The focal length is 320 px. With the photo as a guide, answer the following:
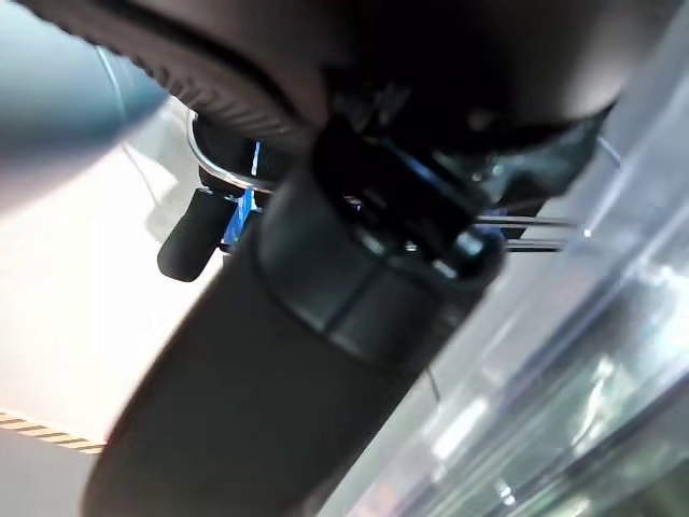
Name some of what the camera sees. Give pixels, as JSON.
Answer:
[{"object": "wire handle", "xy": [204, 161]}]

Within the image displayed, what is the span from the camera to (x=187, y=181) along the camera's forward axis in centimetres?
53.7

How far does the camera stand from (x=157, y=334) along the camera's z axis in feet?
2.386

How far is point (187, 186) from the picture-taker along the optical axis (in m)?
0.542

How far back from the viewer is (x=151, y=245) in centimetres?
59.9
